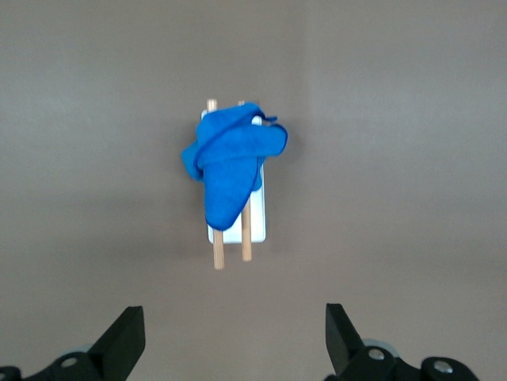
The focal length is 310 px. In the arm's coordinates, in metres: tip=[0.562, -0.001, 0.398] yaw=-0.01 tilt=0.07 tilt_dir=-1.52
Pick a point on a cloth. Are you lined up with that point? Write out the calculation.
Cloth: at (230, 151)
Spot straight below the gripper: (248, 203)
Offset right in the image ≈ -0.023 m
Offset up in the image ≈ 0.079 m
Image right, in the arm's axes = (cos(yaw), sin(yaw)) = (cos(-0.01), sin(-0.01)) = (1.000, -0.010)
Image up, in the arm's axes = (-sin(yaw), cos(yaw)) = (0.010, 1.000)
Move = offset right × image right + offset up × image up = -0.023 × (1.000, -0.010) + 0.079 × (0.010, 1.000) = (-0.022, 0.079) m
Goal = tip + move = (0.562, -0.001) + (-0.022, 0.079) = (0.540, 0.078) m
Length of the move = √((-0.022)² + 0.079²) = 0.082 m
Lined up (within 0.02 m)? 0.082 ≥ 0.02, so no
